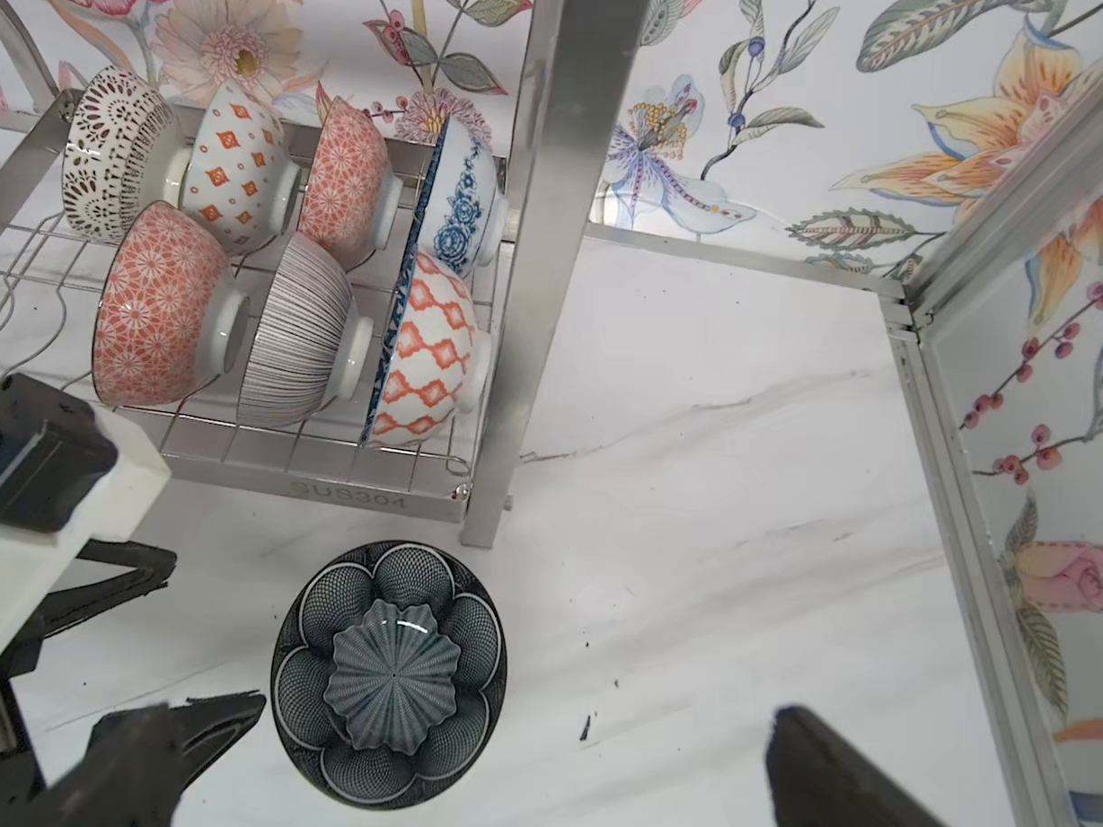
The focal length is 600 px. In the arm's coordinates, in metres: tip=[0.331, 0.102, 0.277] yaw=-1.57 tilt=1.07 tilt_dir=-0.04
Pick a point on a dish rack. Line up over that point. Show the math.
Dish rack: at (581, 165)
Where the gripper would land: (429, 800)
Error right in the picture ≈ 0.033 m
Error up in the picture ≈ 0.131 m
Picture right, in the arm's axes = (cos(yaw), sin(yaw)) = (cos(-1.57), sin(-1.57)) = (0.001, -1.000)
Picture up, in the arm's axes = (-sin(yaw), cos(yaw)) = (1.000, 0.001)
Move = error right × picture right + error up × picture up = 0.033 × (0.001, -1.000) + 0.131 × (1.000, 0.001) = (0.131, -0.033) m
New position = tip + move = (0.331, 0.102) + (0.131, -0.033) = (0.462, 0.069) m
Length of the move = √(0.131² + (-0.033)²) = 0.135 m
Lined up before the move (within 0.02 m)? 0.135 ≥ 0.02, so no
